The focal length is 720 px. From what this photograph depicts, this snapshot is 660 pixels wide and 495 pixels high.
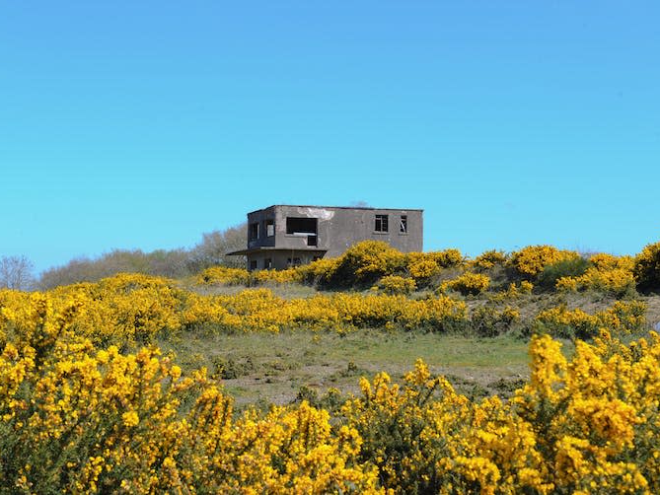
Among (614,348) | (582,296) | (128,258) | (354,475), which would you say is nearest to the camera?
(354,475)

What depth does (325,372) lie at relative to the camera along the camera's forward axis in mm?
12438

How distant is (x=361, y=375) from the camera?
1179 centimetres

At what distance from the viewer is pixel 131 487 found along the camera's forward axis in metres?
4.33

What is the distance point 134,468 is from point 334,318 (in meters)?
14.5

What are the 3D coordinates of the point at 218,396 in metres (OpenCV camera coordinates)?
(-0.77, 1.03, 4.97)

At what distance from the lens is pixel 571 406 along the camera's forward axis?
12.0ft

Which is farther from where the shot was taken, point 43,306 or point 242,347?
point 242,347

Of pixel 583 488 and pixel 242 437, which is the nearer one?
pixel 583 488

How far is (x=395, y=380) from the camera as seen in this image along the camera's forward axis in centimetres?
1098

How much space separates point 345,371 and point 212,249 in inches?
2037

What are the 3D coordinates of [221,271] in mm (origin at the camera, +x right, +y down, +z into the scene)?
(-5786, 1290, 38299)

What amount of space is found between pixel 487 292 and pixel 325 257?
67.1 feet

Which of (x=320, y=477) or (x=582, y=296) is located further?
(x=582, y=296)

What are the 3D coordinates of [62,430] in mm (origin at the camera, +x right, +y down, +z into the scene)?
(-1644, 1125, 4398)

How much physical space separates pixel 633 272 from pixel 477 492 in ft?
60.3

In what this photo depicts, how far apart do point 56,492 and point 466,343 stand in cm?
1301

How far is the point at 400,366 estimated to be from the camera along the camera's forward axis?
12879 millimetres

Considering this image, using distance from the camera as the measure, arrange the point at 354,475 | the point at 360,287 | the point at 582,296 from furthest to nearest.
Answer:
the point at 360,287, the point at 582,296, the point at 354,475

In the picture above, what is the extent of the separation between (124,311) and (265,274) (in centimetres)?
1749

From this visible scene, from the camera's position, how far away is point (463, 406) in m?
6.33

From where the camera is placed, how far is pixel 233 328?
58.6ft

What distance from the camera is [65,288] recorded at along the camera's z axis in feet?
85.8
